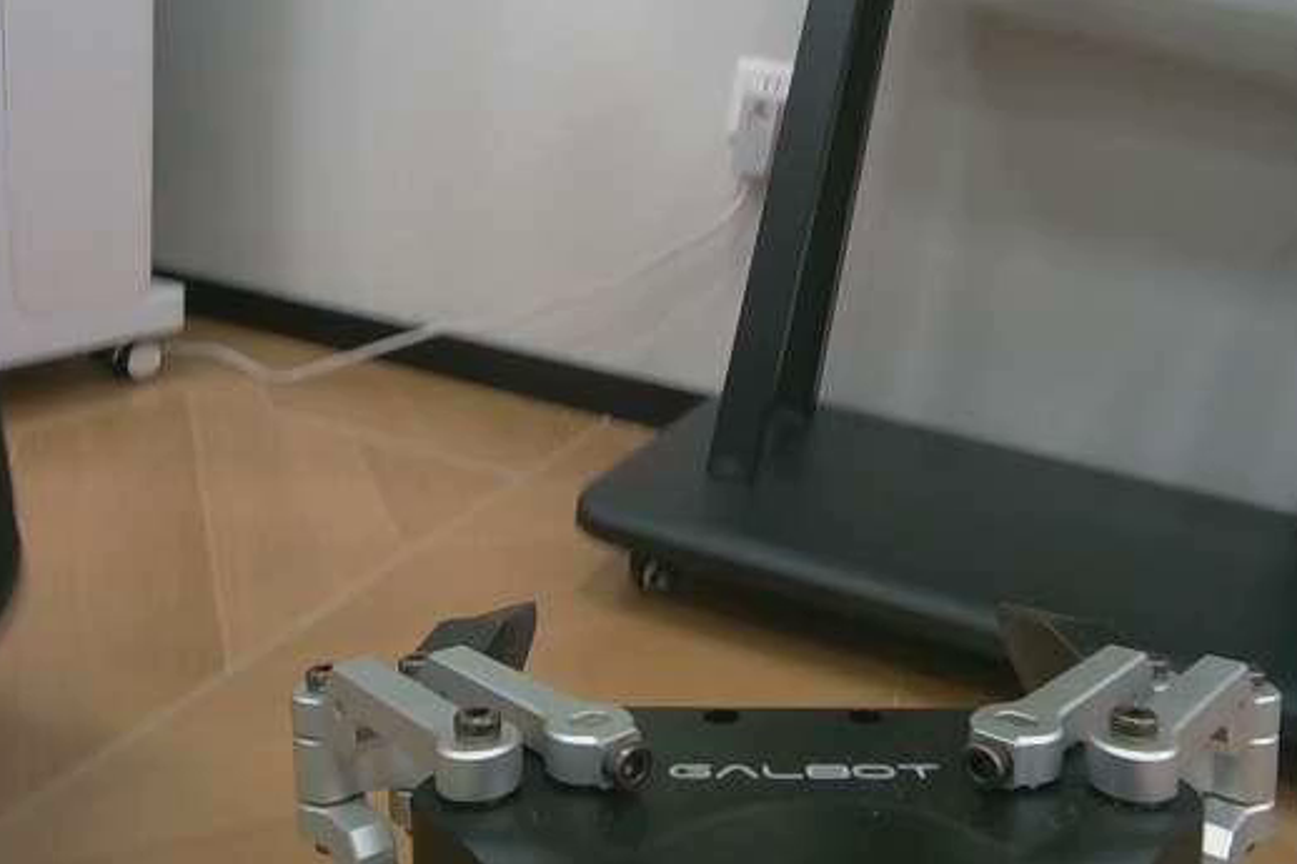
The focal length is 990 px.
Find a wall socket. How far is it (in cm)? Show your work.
Location: (759, 78)
Endpoints: (747, 179), (765, 61)
Apparent size = √((765 − 747)² + (179 − 61)²) = 119 px
Actual size ≈ 13.1 cm
Depth = focal length × actual size ÷ apparent size = 990 × 13.1 ÷ 119 = 109.0 cm
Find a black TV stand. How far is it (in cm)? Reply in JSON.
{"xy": [915, 529], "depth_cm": 78.1}
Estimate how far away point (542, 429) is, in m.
1.128
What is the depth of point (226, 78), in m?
1.244
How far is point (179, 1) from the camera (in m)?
1.237
